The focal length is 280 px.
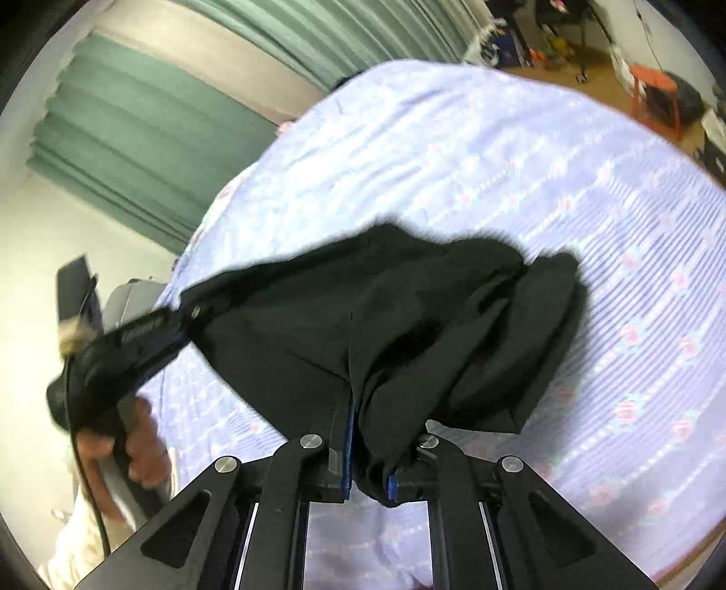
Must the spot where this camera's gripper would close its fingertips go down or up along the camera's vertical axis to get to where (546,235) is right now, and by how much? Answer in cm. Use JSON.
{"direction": "up", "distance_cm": 11.2}

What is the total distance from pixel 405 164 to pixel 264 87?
1.812 meters

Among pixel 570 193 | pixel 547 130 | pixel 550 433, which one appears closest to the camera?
pixel 550 433

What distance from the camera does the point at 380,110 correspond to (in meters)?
0.583

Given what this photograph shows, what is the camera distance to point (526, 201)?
0.847ft

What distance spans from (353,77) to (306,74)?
0.488 metres

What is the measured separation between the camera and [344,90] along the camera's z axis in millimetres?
912

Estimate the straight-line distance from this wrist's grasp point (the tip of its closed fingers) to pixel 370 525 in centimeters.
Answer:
19.6

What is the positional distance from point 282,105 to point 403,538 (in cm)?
226.2

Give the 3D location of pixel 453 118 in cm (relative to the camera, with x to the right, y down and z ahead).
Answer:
(16.1, -34.7, 39.8)

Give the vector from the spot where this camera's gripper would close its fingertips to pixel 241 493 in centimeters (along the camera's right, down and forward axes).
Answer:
(-3.3, 1.1, -7.3)

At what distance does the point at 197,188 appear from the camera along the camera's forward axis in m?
1.851

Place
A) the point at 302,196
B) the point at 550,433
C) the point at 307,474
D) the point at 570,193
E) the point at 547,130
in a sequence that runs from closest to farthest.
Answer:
the point at 307,474 < the point at 550,433 < the point at 570,193 < the point at 547,130 < the point at 302,196

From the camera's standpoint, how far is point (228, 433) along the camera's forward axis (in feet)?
1.377

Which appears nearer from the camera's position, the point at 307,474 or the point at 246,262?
the point at 307,474

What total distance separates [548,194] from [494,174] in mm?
81

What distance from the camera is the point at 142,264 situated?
75.33 inches

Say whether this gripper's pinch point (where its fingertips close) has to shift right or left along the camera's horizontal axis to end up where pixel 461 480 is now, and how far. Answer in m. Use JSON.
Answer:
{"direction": "right", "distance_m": 0.024}

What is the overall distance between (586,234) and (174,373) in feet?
3.334

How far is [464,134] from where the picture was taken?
0.363 metres

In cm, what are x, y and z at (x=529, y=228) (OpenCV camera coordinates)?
(17.3, -8.6, 24.5)

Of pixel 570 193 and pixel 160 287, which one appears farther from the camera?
pixel 160 287

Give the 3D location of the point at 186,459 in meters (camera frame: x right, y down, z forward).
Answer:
(-0.434, 0.365, 0.505)

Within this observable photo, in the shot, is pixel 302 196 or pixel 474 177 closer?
pixel 474 177

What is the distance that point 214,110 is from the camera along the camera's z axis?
1.420 m

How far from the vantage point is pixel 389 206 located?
390mm

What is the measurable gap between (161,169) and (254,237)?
1874 mm
